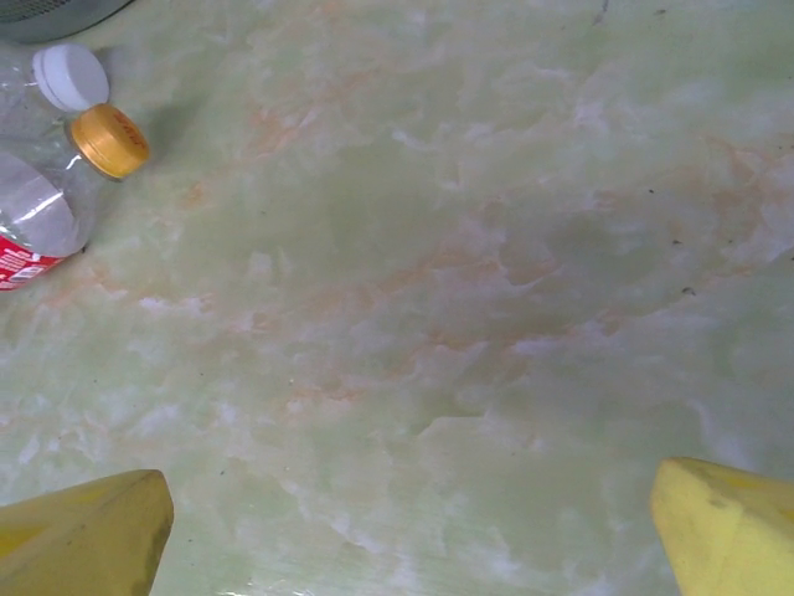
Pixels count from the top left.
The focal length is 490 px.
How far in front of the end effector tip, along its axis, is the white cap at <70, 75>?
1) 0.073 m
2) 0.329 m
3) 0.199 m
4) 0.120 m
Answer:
3
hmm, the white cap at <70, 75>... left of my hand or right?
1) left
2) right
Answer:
1
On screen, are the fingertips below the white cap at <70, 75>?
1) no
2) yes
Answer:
2
